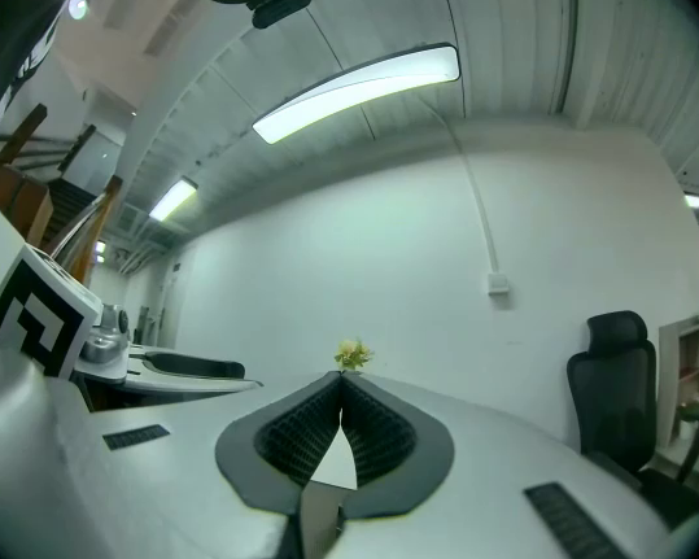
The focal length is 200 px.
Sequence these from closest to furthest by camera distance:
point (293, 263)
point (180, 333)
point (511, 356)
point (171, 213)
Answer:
point (511, 356)
point (293, 263)
point (180, 333)
point (171, 213)

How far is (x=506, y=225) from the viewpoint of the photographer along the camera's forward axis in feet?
2.69

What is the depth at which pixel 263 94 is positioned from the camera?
1.00 m

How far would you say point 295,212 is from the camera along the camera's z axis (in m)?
1.53

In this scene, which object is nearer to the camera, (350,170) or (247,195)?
(350,170)

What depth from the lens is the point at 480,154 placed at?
0.97 m

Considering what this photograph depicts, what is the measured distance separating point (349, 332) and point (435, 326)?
1.421ft

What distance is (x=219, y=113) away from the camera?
109.8cm

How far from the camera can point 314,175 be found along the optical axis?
1.57m

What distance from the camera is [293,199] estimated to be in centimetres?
159.0

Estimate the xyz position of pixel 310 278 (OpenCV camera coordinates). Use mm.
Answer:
(-251, -7, 1244)

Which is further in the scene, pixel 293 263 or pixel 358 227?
pixel 293 263

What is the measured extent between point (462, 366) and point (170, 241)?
465.0 centimetres

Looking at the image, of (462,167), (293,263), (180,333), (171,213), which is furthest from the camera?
(171,213)

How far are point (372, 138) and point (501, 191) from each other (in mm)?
1099

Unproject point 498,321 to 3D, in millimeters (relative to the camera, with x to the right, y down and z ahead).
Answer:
(652, 189, 737)

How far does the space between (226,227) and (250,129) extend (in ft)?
3.83

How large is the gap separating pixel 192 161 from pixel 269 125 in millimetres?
1371

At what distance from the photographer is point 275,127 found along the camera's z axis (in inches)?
38.68

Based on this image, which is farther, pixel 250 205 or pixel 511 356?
pixel 250 205

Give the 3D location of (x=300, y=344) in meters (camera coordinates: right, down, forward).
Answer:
(-0.294, 0.393, 1.133)

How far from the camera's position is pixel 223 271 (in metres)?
1.76

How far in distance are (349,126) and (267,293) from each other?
1.47 meters
